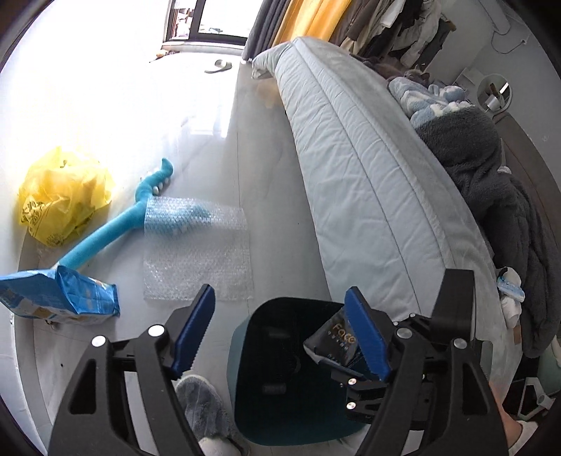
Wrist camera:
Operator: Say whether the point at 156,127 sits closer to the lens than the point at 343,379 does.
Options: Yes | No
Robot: No
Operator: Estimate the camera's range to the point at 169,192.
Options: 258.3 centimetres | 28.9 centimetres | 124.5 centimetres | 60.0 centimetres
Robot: 60.0 centimetres
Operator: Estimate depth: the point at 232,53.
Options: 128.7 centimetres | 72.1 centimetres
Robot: 128.7 centimetres
